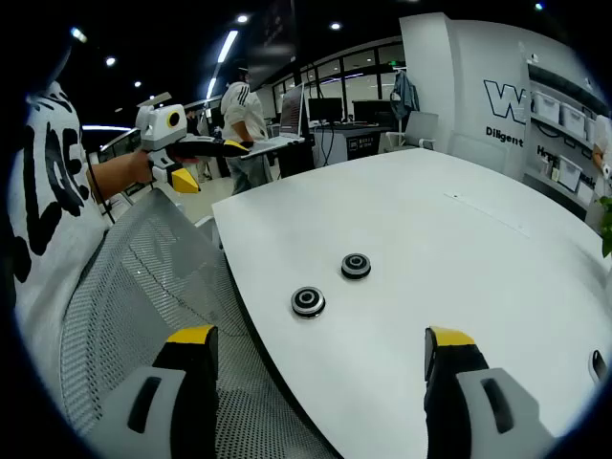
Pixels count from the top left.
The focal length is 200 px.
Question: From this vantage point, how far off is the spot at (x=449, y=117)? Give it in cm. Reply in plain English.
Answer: The camera is separated from the spot at (x=449, y=117) by 168 cm.

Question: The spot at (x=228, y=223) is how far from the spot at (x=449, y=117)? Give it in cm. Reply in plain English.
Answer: The distance from the spot at (x=449, y=117) to the spot at (x=228, y=223) is 254 cm.

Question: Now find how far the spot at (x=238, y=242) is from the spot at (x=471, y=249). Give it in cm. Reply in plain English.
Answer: The distance of the spot at (x=471, y=249) from the spot at (x=238, y=242) is about 51 cm.

